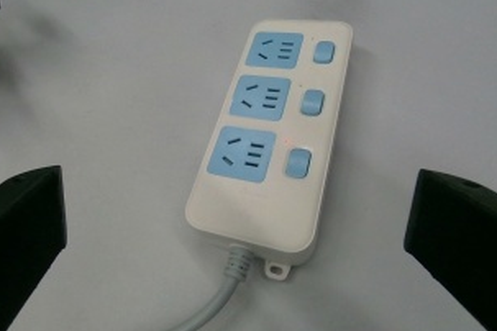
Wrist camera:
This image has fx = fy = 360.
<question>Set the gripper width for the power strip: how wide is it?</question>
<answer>Approx. 7.0 centimeters.</answer>
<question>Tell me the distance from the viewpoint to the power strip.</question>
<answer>Approx. 19.3 centimeters.</answer>
